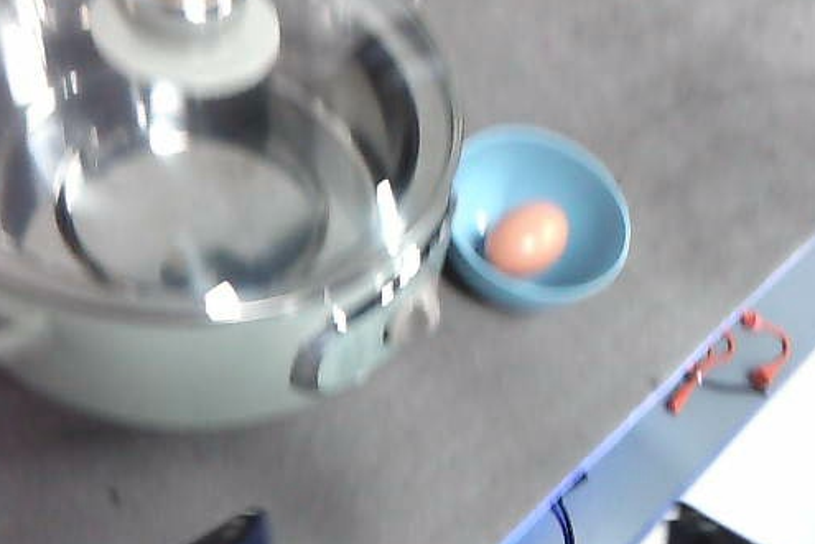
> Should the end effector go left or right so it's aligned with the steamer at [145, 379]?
I'm going with left.
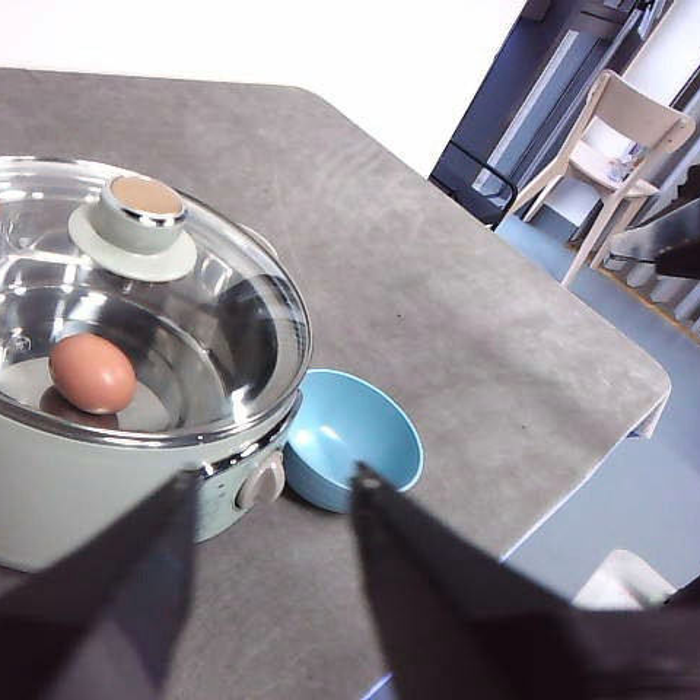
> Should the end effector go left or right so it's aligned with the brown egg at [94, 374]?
I'm going with left.
